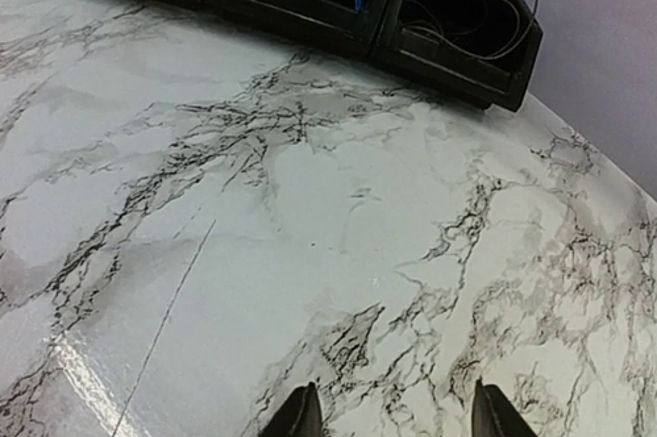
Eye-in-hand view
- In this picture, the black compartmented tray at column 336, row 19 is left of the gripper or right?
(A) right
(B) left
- (B) left
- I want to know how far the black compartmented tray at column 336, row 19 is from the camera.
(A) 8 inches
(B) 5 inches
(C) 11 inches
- (C) 11 inches
